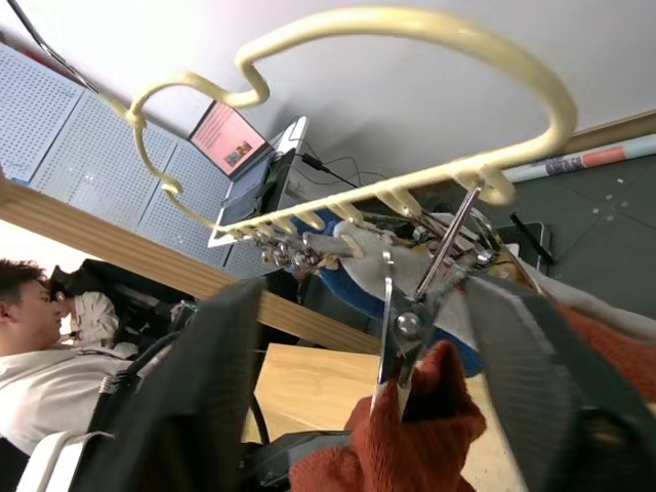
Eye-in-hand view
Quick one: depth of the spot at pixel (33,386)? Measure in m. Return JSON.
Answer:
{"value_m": 0.81}
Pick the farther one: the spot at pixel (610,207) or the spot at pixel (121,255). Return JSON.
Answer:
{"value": "spot at pixel (610,207)"}
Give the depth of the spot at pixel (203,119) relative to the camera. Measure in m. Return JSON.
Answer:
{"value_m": 1.37}
